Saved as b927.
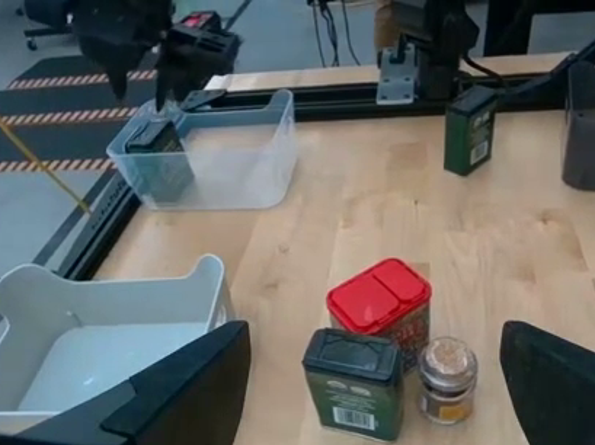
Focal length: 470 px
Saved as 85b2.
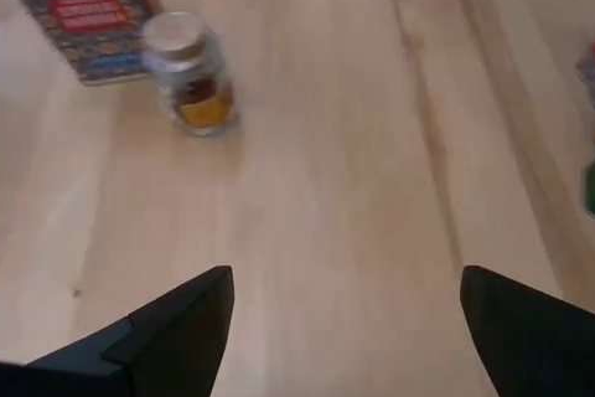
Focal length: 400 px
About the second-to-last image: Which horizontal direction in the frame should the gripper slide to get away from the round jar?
left
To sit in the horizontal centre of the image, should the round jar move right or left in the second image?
right
